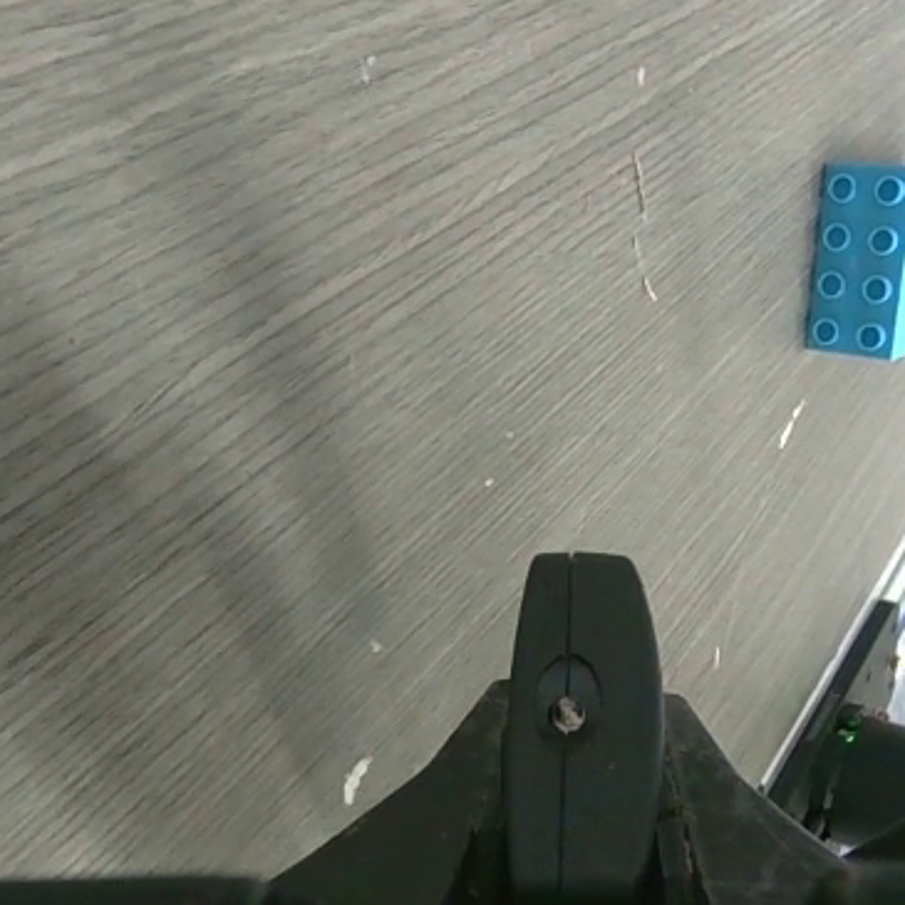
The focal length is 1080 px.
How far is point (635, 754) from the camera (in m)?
0.092
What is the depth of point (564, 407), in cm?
25.2
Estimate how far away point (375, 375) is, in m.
0.193
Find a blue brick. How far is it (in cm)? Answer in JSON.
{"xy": [891, 261], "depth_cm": 36.2}
